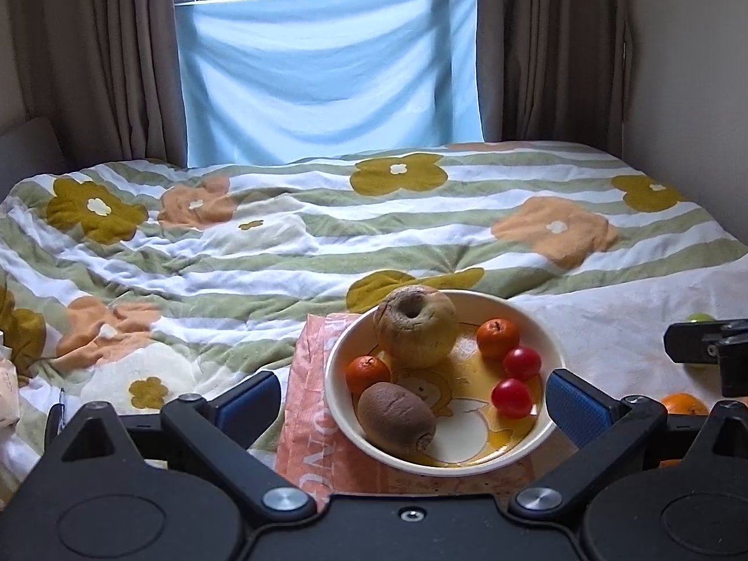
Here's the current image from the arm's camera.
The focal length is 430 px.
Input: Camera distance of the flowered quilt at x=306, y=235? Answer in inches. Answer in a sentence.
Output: Seen from the camera, the flowered quilt at x=306, y=235 lies at a depth of 37.7 inches.
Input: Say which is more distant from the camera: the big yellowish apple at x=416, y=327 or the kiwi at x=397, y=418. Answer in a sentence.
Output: Of the two, the big yellowish apple at x=416, y=327 and the kiwi at x=397, y=418, the farther is the big yellowish apple.
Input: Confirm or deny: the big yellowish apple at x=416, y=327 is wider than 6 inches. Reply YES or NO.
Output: NO
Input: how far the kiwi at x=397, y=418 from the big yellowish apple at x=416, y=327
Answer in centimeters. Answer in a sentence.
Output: A straight line from the kiwi at x=397, y=418 to the big yellowish apple at x=416, y=327 would be 7.9 centimeters long.
